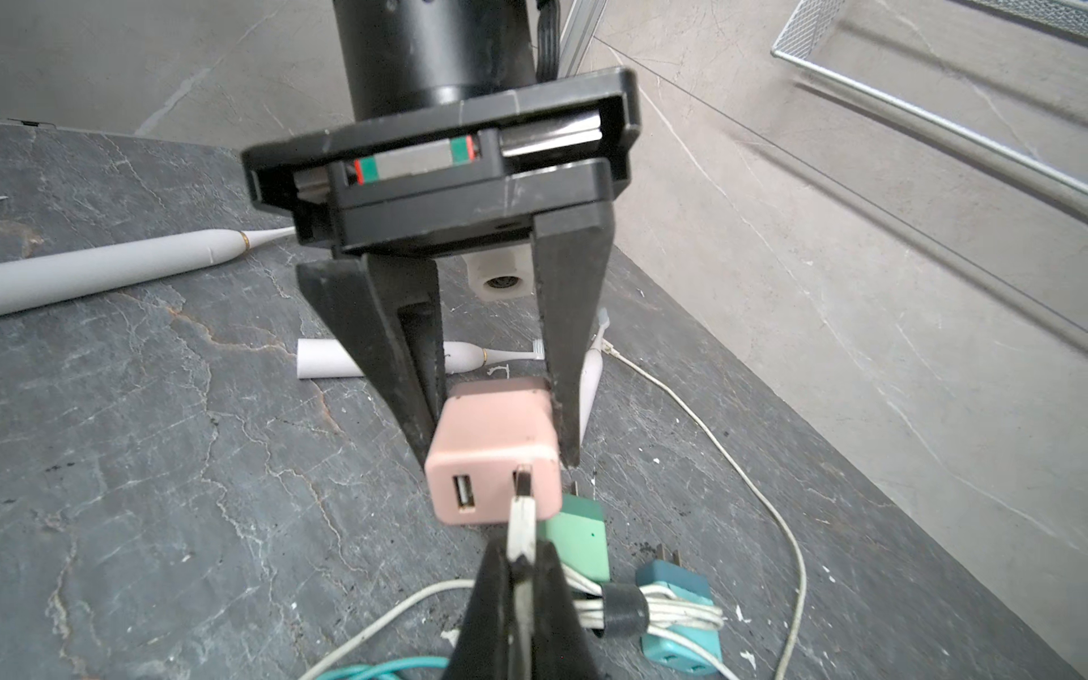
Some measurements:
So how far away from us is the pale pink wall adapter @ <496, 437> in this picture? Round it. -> Close to 11 centimeters.
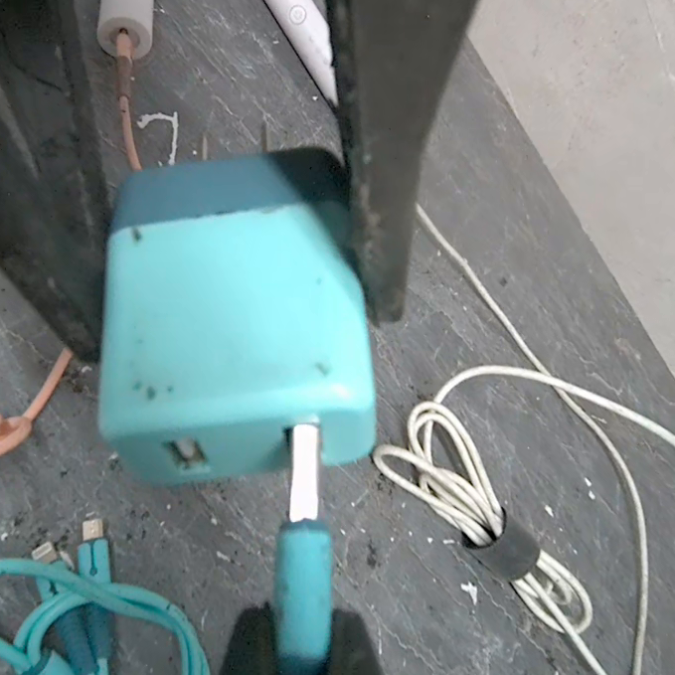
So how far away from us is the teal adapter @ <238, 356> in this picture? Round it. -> Close to 9 centimeters.
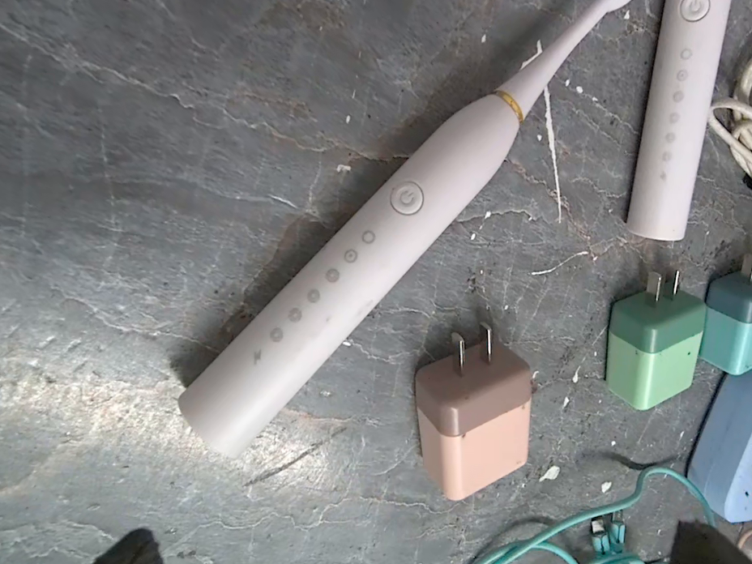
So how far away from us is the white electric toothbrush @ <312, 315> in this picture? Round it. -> Close to 16 centimeters.
